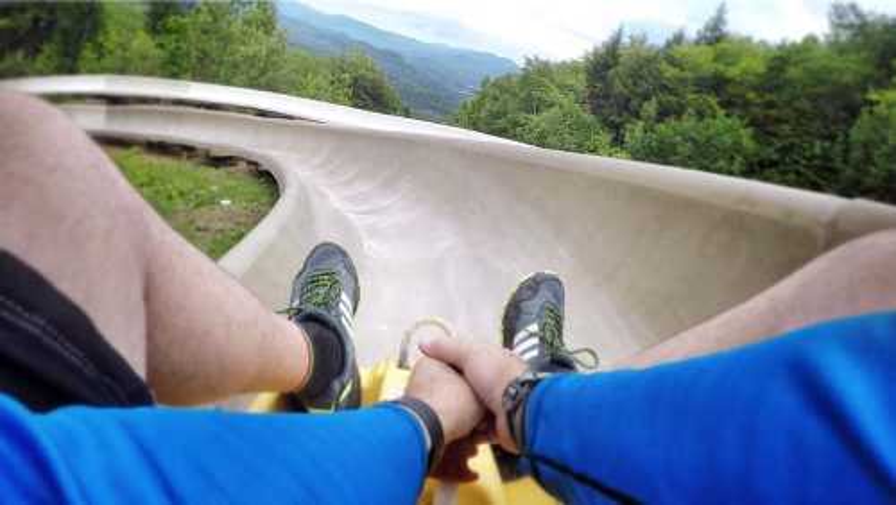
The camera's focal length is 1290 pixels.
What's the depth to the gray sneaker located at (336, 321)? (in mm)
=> about 2128 millimetres
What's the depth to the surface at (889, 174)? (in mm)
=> about 1491 millimetres
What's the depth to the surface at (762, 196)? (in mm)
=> about 1555 millimetres
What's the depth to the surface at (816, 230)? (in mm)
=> about 1560 millimetres
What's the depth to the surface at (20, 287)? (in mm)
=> about 1526 millimetres
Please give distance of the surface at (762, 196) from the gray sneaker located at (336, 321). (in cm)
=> about 82.3 centimetres
